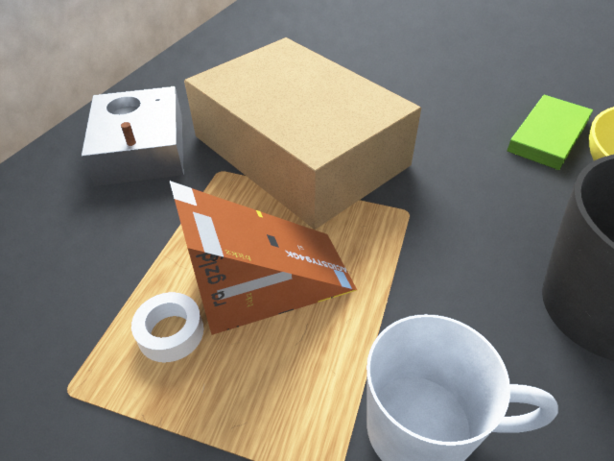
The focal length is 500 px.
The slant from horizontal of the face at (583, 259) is 84°.
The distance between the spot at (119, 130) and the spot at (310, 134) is 21.1 centimeters.
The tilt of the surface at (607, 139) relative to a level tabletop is 49°.
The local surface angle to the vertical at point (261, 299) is 0°.
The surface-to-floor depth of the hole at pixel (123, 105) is 1.3 centimeters.
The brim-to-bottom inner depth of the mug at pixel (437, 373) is 7.1 centimeters.
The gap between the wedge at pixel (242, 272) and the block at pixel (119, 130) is 13.6 centimeters.
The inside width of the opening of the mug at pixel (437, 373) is 7.8 centimeters.
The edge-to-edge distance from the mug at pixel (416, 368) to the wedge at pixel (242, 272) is 8.5 centimeters.
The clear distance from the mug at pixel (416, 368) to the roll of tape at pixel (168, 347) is 13.7 centimeters.
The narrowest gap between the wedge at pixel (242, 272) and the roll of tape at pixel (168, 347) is 0.4 centimeters.
